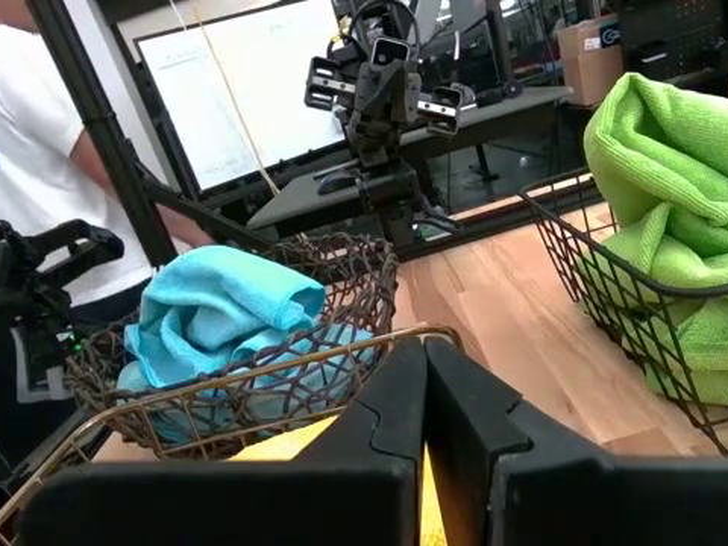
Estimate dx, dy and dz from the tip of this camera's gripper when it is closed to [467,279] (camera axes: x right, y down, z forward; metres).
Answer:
(0.120, -0.010, 0.525)

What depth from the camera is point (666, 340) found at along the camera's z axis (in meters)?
0.295

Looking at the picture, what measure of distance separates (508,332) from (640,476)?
462 mm

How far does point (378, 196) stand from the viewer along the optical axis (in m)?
0.726

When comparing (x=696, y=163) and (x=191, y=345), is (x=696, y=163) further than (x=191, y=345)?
No

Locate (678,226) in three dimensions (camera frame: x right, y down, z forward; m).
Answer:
(0.213, -0.031, 0.324)

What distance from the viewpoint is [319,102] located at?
579 millimetres

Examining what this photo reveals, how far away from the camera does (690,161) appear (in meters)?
0.327

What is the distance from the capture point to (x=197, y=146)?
3.220 metres

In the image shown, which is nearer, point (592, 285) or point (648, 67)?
point (592, 285)

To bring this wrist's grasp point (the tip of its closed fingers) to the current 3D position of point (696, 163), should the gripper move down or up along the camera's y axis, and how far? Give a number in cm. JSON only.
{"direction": "up", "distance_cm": 9.4}

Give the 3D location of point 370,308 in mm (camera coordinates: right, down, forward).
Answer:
(6, 29, 404)

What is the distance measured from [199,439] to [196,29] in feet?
10.900

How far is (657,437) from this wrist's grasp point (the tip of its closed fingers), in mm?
273

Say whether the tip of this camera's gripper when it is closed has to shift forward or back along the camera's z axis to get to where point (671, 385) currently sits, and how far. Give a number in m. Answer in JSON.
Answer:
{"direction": "forward", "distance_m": 0.208}

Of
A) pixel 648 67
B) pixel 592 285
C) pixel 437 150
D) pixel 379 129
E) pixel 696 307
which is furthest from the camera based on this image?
pixel 648 67

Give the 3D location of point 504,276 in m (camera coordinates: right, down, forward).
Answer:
(0.173, 0.005, 0.602)

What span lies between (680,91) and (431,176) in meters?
0.796

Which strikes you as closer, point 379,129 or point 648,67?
point 379,129

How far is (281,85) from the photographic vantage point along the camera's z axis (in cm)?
324.2

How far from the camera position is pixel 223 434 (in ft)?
1.213

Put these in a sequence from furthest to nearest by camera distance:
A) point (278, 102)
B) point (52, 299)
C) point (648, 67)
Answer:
1. point (278, 102)
2. point (648, 67)
3. point (52, 299)

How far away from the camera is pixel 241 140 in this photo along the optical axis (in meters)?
3.263

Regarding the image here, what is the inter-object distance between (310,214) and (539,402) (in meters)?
0.870

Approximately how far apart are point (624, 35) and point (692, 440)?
8.219 ft

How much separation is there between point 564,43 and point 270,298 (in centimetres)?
271.1

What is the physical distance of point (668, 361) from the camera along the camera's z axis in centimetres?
29.7
